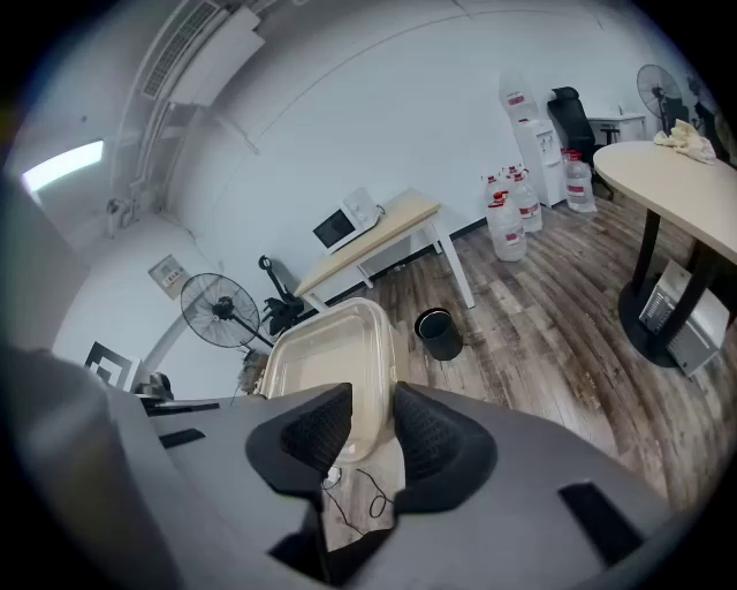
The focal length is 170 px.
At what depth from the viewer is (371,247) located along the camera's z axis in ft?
3.052

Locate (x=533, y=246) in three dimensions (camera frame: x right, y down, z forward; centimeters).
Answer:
(142.0, -45.5, 119.9)

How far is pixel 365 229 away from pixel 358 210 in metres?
0.140

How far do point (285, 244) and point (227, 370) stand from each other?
2.048 metres

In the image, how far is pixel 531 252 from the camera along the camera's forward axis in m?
1.175

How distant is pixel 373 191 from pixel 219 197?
209.3 cm

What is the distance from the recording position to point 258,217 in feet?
6.362

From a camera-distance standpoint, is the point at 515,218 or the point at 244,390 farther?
the point at 244,390

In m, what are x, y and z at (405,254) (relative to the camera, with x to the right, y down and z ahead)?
(0.425, -0.554, 2.186)

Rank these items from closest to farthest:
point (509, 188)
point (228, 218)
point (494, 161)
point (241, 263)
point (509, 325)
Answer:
point (509, 325) < point (509, 188) < point (494, 161) < point (228, 218) < point (241, 263)

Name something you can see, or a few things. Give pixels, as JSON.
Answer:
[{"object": "container", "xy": [328, 352]}, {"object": "bin", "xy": [438, 332]}]

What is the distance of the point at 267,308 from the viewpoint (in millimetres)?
2428

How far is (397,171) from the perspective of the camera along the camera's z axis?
62.13 inches

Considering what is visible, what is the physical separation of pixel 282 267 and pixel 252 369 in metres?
1.570

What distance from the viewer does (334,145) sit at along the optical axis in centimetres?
144.4

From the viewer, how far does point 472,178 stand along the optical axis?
59.79 inches

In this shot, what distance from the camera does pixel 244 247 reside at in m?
2.212

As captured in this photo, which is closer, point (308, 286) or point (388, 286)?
point (308, 286)
